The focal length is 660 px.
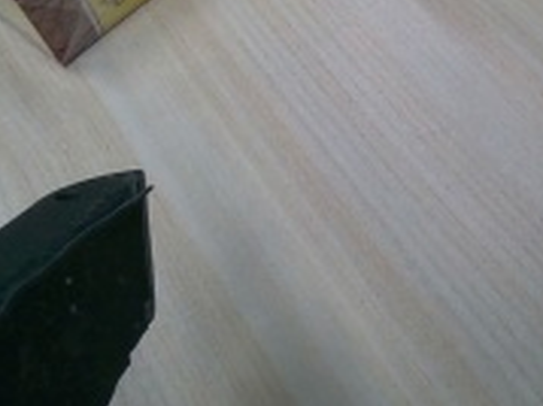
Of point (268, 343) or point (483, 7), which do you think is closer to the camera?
point (268, 343)

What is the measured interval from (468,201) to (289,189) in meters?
0.04

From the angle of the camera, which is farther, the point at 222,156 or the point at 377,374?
the point at 222,156

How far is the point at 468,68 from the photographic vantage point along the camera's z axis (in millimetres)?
139

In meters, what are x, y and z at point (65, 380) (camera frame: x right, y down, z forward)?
(-0.021, 0.018, 0.075)

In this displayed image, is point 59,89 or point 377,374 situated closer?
point 377,374

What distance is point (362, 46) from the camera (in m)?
0.15

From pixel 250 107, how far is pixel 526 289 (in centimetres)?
6.8

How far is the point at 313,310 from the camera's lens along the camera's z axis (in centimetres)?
12.3

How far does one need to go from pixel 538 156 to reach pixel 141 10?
3.81 inches

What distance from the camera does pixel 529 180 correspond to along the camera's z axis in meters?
0.13

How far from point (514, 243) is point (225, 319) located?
0.183 feet

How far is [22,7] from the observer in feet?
0.45

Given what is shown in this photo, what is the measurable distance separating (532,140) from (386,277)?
4.2 cm

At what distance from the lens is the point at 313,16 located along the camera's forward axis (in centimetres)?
15.1

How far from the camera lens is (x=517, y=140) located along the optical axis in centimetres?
13.0

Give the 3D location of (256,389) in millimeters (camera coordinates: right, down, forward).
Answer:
(-2, 32, 119)

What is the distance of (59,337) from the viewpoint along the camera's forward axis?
0.240 feet

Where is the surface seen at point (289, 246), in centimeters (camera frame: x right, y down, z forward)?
(0.4, 0.8, 12.9)

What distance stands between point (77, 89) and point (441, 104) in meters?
0.08

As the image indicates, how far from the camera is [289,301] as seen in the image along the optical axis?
4.91 inches
